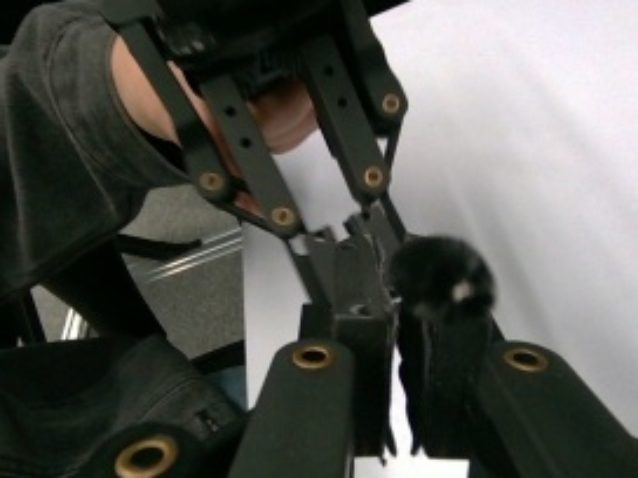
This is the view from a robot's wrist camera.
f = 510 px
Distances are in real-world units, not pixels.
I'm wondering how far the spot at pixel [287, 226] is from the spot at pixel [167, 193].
139.0 cm
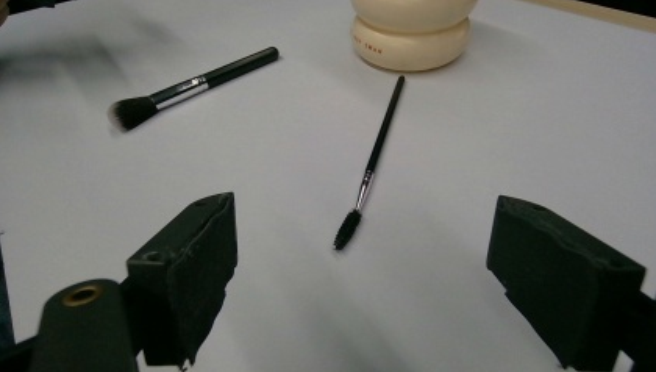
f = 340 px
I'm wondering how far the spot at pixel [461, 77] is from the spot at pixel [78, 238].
28.5 cm
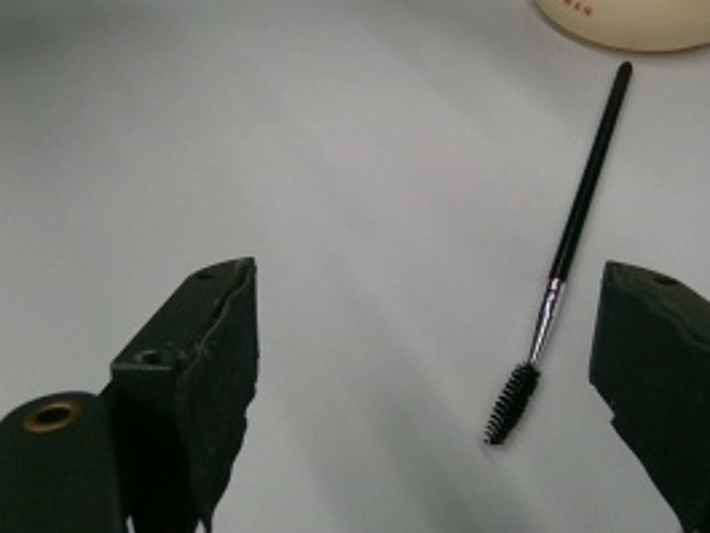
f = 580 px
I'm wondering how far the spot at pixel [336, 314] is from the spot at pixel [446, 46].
14.0 cm
